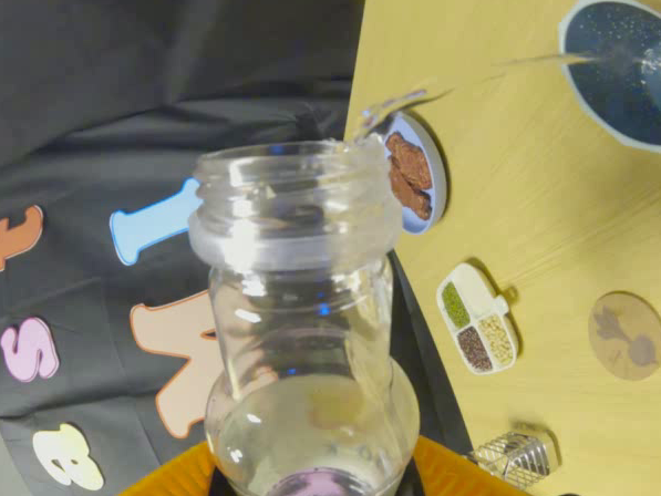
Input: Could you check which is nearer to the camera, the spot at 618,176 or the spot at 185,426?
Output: Of the spot at 618,176 and the spot at 185,426, the shallower in depth is the spot at 618,176.
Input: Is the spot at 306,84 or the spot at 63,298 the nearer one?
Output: For the spot at 306,84 versus the spot at 63,298, closer to the camera is the spot at 63,298.
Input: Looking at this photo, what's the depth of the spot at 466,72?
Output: From the viewpoint of this photo, the spot at 466,72 is 0.313 m away.
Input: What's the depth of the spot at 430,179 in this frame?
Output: The z-distance from the camera to the spot at 430,179 is 0.437 m.
